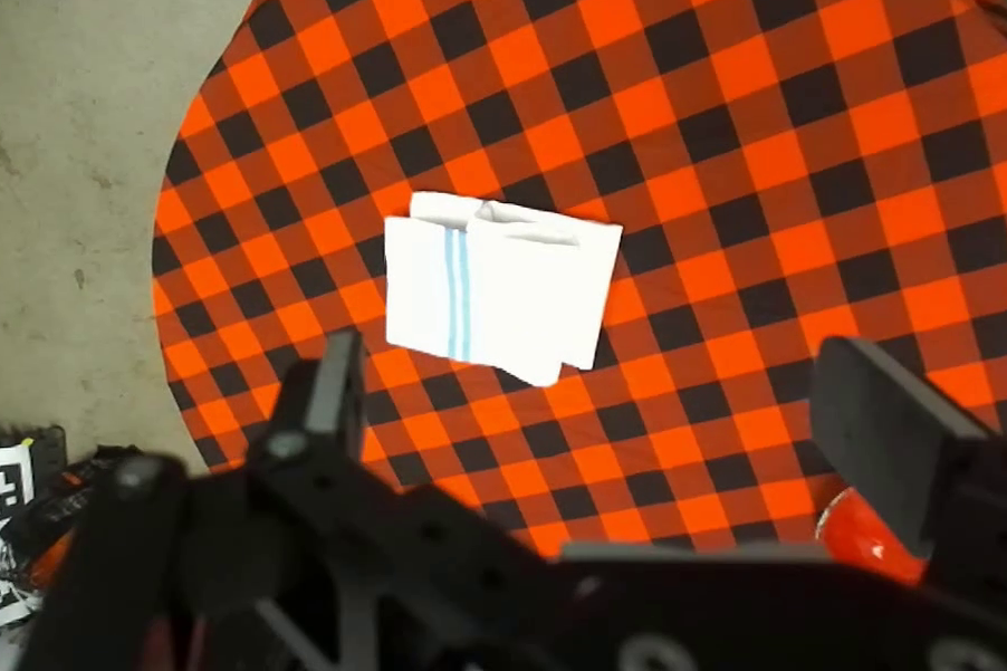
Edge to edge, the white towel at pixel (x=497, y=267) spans 20.8 cm.
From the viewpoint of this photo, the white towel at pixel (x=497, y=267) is 73.6 cm away.
